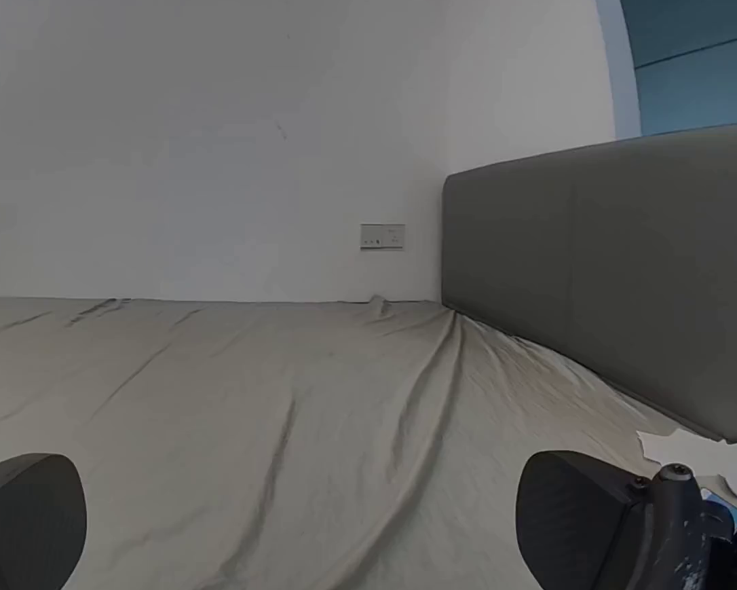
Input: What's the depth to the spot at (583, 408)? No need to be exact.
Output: Measured from the camera, the spot at (583, 408) is 2 feet away.
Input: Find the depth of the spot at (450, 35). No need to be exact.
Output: The distance from the camera to the spot at (450, 35) is 4 feet.
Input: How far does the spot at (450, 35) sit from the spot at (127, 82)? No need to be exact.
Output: A string stretched from the spot at (127, 82) to the spot at (450, 35) would measure 4 feet.
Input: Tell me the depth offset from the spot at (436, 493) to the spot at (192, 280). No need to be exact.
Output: The front-to-back separation from the spot at (436, 493) back to the spot at (192, 280) is 3 feet.
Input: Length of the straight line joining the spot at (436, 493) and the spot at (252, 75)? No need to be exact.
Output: The estimated distance from the spot at (252, 75) to the spot at (436, 493) is 5 feet.
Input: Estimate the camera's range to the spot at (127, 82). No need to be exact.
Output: The spot at (127, 82) has a depth from the camera of 4 feet.
